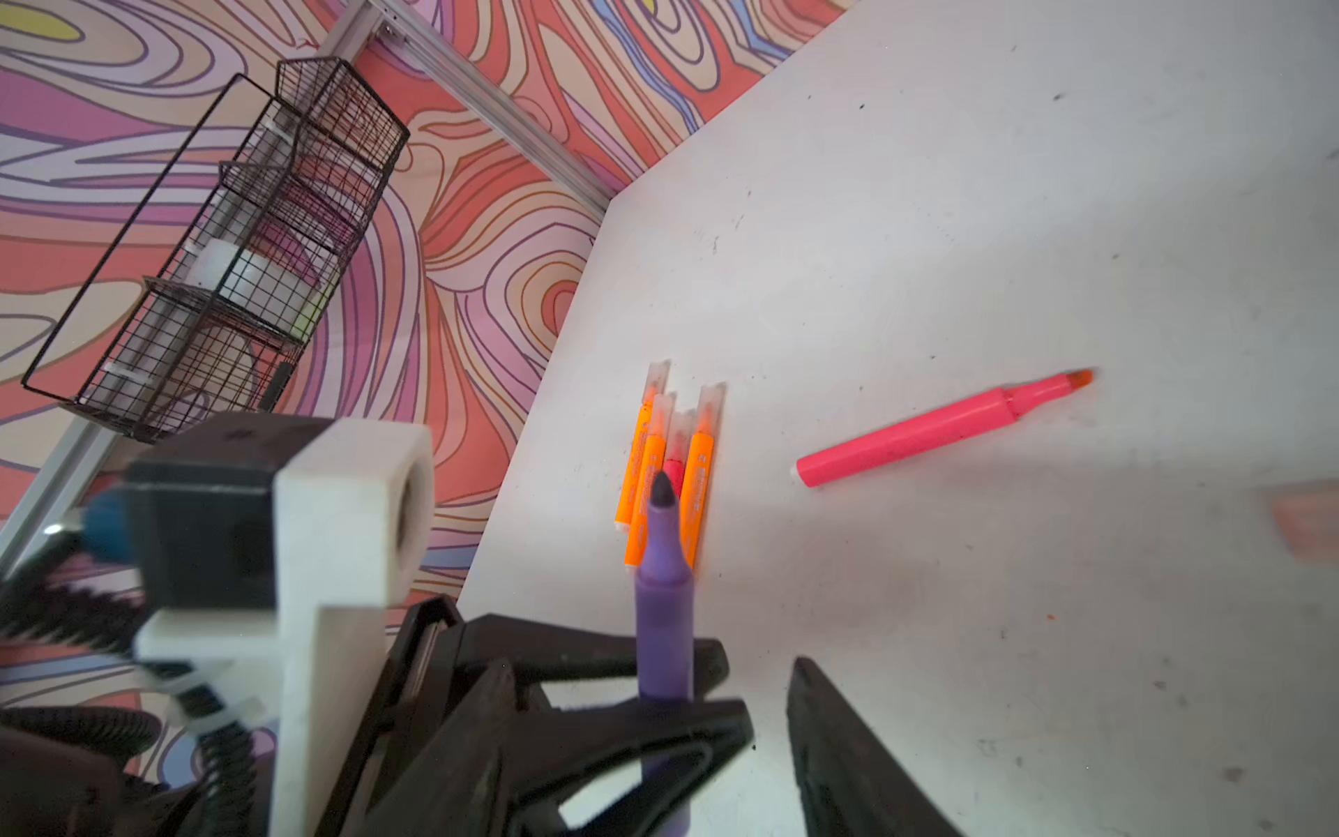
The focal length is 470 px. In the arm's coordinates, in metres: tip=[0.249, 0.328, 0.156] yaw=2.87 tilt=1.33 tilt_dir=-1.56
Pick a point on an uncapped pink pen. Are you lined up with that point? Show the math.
Uncapped pink pen: at (942, 427)
Spot straight below the gripper: (944, 757)
Gap right in the image ≈ 0.050 m
Gap up in the image ≈ 0.102 m
Image right, in the arm's axes = (cos(yaw), sin(yaw)) = (cos(2.87), sin(2.87)) = (-0.963, 0.268)
Image up, in the arm's axes = (-sin(yaw), cos(yaw)) = (-0.268, -0.963)
Move = gap right · image right + gap up · image up = 0.050 · (-0.963, 0.268) + 0.102 · (-0.268, -0.963) = (-0.075, -0.085) m
Target = tip + move = (0.249, 0.328) + (-0.075, -0.085) = (0.174, 0.243) m
Distance to move = √((-0.075)² + (-0.085)²) = 0.113 m
Lined up (within 0.02 m)? 0.113 ≥ 0.02, so no
